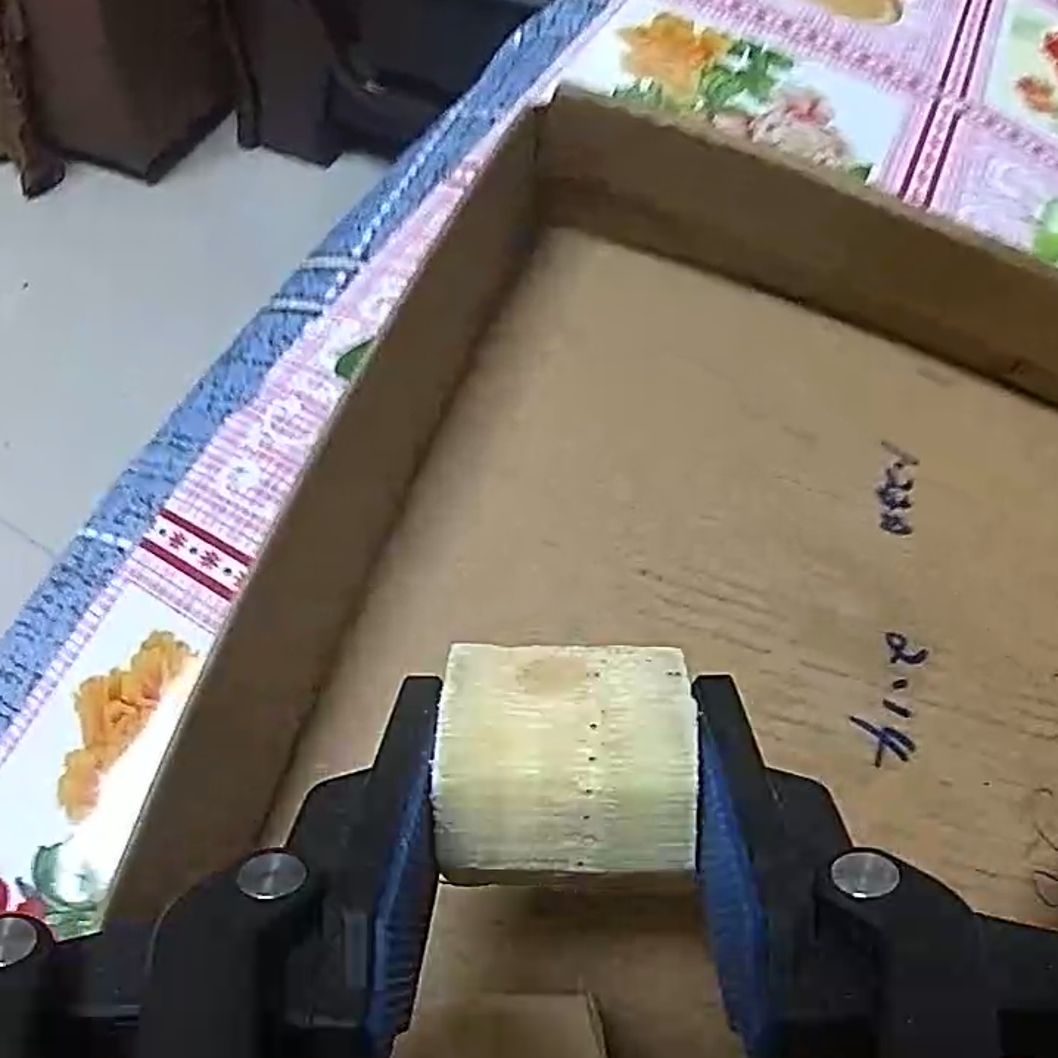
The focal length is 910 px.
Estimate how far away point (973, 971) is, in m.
0.063
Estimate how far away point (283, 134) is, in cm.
129.3
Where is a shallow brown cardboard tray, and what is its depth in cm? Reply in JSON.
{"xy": [638, 403], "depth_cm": 19.7}
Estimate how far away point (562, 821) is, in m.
0.101
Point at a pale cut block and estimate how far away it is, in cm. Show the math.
Location: (565, 768)
Opposite edges: (433, 764), (697, 764)
Apparent size = 697 - 433 = 264 px
Actual size: about 3.1 cm
Distance = focal length * actual size / apparent size = 910 * 3.1 / 264 = 10.7 cm
